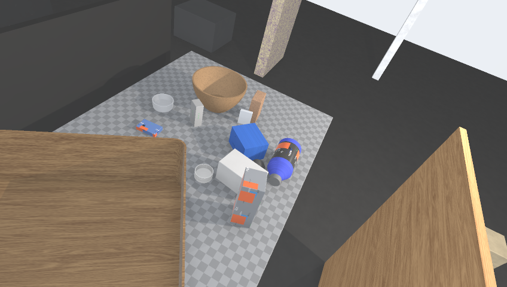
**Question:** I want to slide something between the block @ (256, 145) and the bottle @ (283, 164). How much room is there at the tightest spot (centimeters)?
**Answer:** 1.9 centimeters

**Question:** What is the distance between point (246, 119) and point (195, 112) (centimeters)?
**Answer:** 15.4 centimeters

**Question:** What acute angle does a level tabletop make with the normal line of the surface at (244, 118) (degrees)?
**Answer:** 0°

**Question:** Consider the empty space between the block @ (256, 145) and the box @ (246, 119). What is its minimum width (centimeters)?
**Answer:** 4.7 centimeters

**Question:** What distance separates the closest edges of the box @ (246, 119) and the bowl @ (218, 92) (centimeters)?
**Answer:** 2.1 centimeters

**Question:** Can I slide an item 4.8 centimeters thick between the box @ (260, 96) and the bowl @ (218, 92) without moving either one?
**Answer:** No

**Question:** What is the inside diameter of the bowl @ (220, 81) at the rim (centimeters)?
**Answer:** 15.3 centimeters

